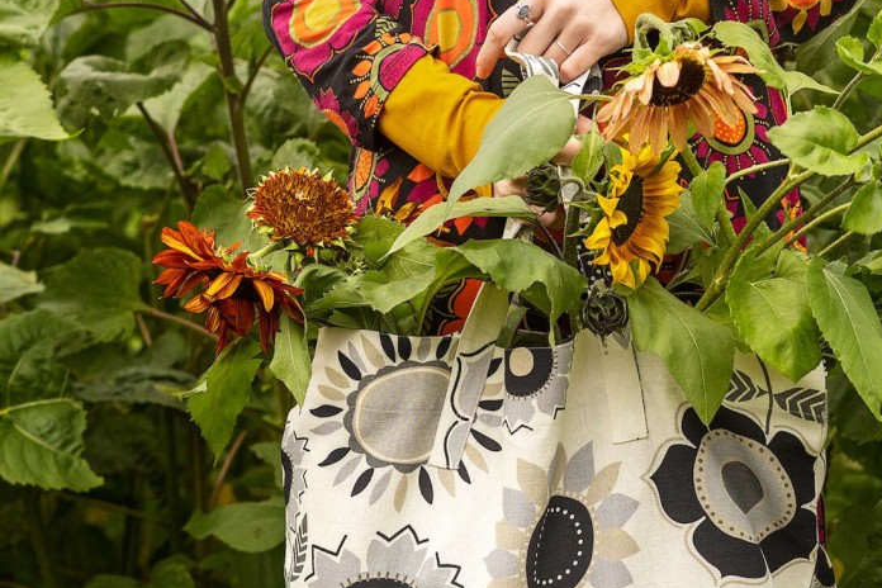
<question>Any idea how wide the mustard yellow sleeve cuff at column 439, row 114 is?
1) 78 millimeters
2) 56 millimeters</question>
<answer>1</answer>
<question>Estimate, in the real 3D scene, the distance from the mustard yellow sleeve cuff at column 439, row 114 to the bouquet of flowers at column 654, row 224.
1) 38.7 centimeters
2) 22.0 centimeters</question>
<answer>2</answer>
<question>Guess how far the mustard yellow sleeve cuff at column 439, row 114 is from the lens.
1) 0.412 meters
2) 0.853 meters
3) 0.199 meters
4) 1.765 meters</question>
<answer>4</answer>
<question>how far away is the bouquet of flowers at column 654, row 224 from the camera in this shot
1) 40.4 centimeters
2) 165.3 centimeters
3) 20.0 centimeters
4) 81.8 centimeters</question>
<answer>2</answer>
